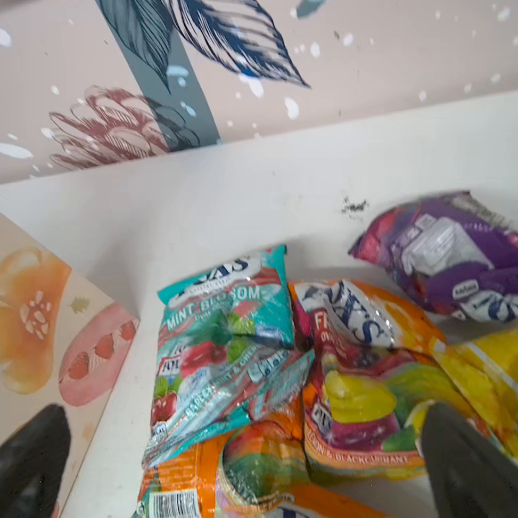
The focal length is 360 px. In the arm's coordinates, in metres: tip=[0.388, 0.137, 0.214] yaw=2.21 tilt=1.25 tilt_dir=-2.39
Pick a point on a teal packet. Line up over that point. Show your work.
Teal packet: at (223, 339)
Going straight down, the gripper lands at: (328, 505)
Gap right in the image ≈ -0.060 m
Gap up in the image ≈ 0.094 m
Image right, in the arm's axes = (cos(yaw), sin(yaw)) = (cos(2.21), sin(2.21)) = (-0.597, 0.803)
Image up, in the arm's axes = (-sin(yaw), cos(yaw)) = (-0.803, -0.597)
Move = gap right × image right + gap up × image up = -0.060 × (-0.597, 0.803) + 0.094 × (-0.803, -0.597) = (-0.040, -0.104) m
Goal = tip + move = (0.388, 0.137) + (-0.040, -0.104) = (0.348, 0.033) m
Length of the move = √((-0.040)² + (-0.104)²) = 0.111 m
Lined up already (within 0.02 m)? 0.111 ≥ 0.02, so no
